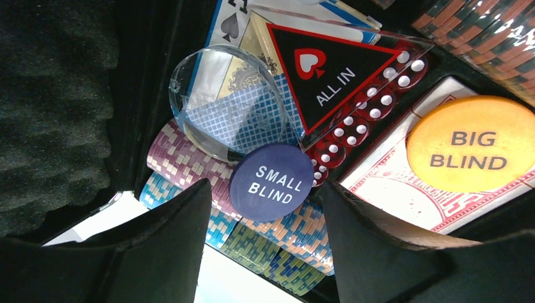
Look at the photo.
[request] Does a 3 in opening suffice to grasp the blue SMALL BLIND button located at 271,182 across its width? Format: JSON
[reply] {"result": true}
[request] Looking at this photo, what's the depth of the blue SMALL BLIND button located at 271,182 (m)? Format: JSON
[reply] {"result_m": 0.140}
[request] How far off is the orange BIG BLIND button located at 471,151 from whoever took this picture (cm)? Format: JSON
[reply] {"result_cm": 11.6}
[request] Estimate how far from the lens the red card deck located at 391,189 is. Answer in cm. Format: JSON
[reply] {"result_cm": 14.5}
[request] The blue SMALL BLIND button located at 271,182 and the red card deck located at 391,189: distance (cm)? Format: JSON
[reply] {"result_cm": 6.5}
